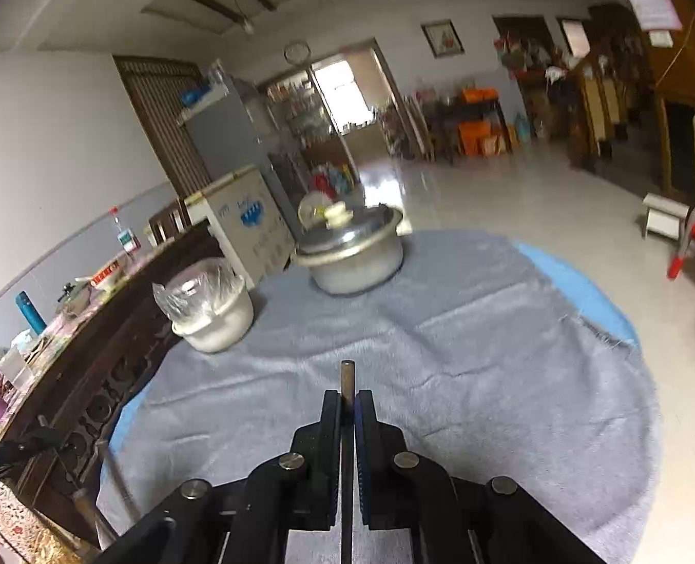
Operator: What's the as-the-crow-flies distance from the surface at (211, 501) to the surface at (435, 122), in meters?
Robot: 4.465
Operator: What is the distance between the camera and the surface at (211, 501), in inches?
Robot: 2.3
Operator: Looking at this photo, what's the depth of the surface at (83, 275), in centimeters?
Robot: 132.3
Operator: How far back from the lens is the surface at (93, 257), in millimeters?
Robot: 1413
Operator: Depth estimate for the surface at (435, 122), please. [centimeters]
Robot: 374.1
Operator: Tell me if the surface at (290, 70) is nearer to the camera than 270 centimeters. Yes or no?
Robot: no
